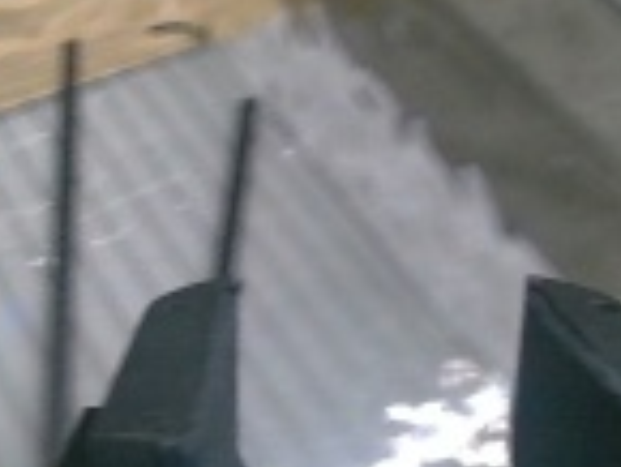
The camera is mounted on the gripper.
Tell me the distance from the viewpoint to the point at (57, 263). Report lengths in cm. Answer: About 22.9 cm.
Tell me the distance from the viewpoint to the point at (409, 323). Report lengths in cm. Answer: About 22.9 cm.
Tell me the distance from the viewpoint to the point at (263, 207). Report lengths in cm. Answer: About 24.8 cm.
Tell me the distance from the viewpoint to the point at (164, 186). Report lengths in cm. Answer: About 24.9 cm.
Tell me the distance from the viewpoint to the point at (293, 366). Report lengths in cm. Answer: About 21.8 cm.
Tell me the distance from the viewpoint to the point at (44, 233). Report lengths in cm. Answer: About 23.4 cm.
